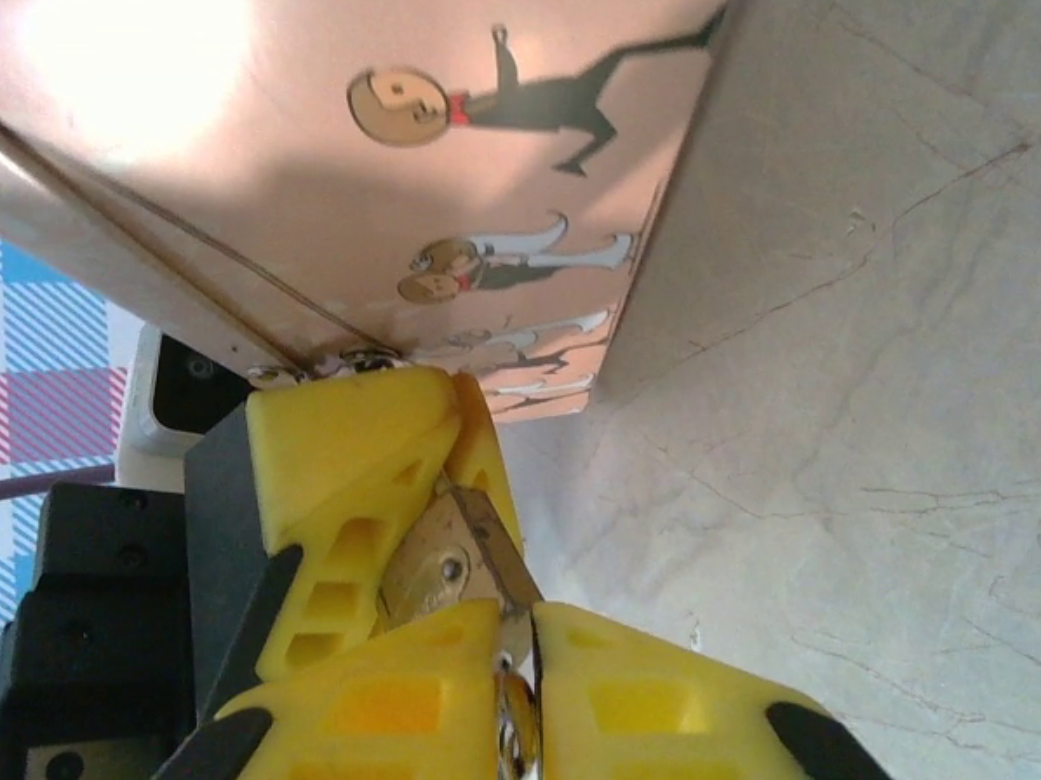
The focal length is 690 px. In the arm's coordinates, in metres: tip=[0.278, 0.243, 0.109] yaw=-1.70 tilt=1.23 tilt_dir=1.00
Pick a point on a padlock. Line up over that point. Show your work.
Padlock: pixel (449, 563)
Where the gripper would land: (993, 549)
Offset right in the picture ~ -0.021 m
Offset up in the picture ~ 0.004 m
Picture right, in the arm's axes = (cos(yaw), sin(yaw)) = (cos(-1.70), sin(-1.70)) = (-0.129, -0.992)
Picture up, in the arm's axes = (-sin(yaw), cos(yaw)) = (0.992, -0.129)
Move = offset right * picture right + offset up * picture up = -0.021 * (-0.129, -0.992) + 0.004 * (0.992, -0.129) = (0.007, 0.020) m
Target = tip + move = (0.278, 0.243) + (0.007, 0.020) = (0.285, 0.263) m
Distance to move = sqrt(0.007**2 + 0.020**2) = 0.021 m
Lined up already (within 0.02 m)? 0.021 >= 0.02, so no
